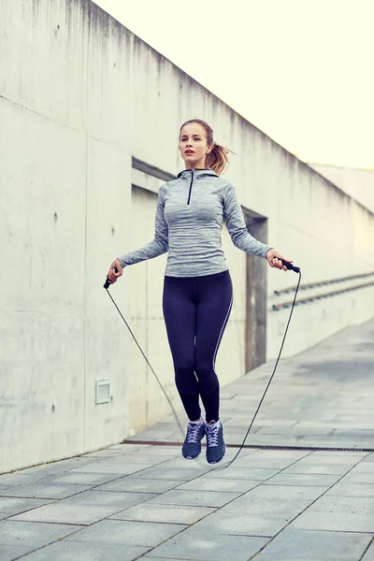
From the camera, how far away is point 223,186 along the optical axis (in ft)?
17.1

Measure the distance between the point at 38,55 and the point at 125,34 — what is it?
1.91 meters

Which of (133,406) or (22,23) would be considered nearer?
(22,23)

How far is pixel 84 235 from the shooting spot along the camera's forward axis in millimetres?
8523

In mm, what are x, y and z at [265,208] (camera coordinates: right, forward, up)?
(1195, 14438, 1095)

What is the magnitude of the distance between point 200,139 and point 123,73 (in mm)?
4494

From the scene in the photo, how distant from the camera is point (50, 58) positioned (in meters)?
7.94

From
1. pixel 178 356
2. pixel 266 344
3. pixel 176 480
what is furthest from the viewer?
pixel 266 344

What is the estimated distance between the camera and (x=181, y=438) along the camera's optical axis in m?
9.40

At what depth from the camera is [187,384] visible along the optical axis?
5.18m

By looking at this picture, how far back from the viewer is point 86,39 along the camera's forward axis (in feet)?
28.2

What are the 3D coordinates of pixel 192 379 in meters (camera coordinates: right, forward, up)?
(0.03, 5.18, -0.54)

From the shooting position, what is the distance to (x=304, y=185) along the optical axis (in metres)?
16.9

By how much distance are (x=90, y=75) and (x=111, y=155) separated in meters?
0.82

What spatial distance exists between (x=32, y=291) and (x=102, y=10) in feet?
9.74

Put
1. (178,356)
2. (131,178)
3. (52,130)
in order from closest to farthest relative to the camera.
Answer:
(178,356) < (52,130) < (131,178)

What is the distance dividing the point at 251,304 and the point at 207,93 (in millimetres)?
3756

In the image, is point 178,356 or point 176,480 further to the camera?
point 176,480

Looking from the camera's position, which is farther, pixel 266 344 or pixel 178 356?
pixel 266 344

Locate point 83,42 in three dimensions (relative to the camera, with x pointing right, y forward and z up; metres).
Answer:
(-0.93, 8.53, 2.15)

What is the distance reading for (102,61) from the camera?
8898mm

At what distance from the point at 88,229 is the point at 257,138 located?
6.19 metres

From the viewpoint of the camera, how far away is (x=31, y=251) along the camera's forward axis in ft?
24.8
